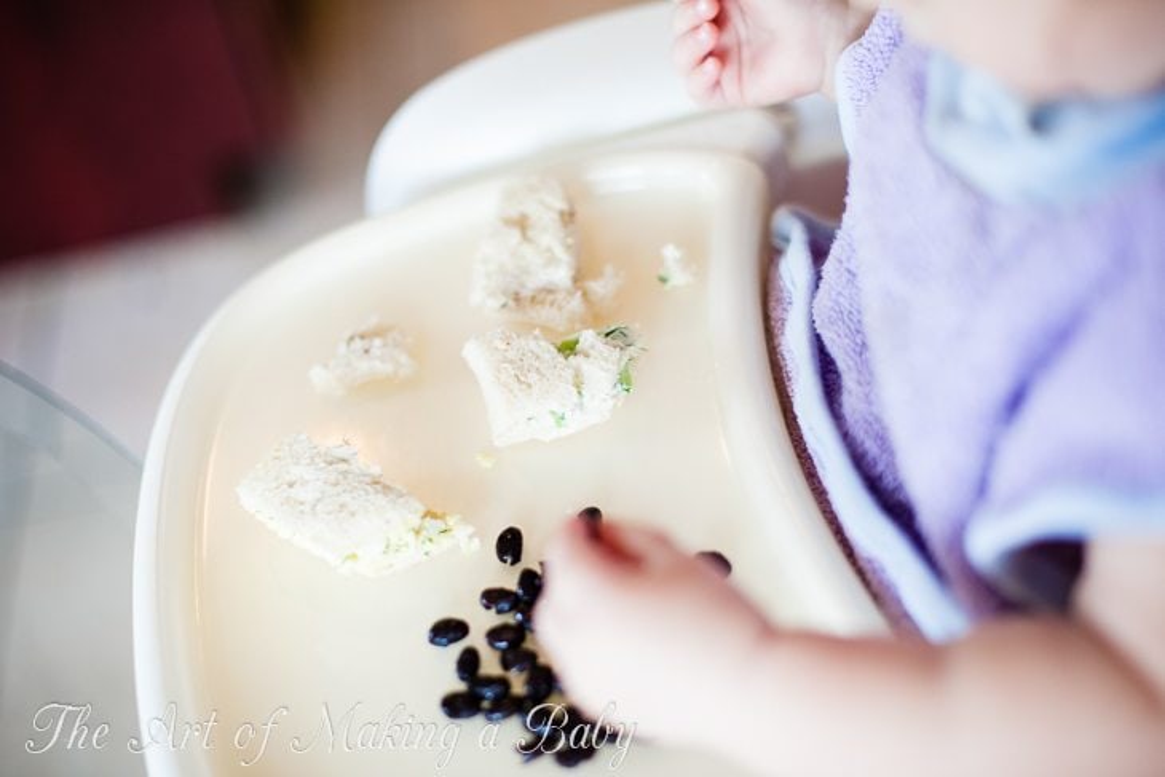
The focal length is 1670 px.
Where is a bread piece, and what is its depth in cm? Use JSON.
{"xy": [347, 511], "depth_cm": 49.1}
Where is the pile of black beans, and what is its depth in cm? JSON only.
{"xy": [525, 664], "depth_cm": 47.4}
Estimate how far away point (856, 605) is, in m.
0.47
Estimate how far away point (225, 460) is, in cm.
53.5
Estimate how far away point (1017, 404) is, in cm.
41.5
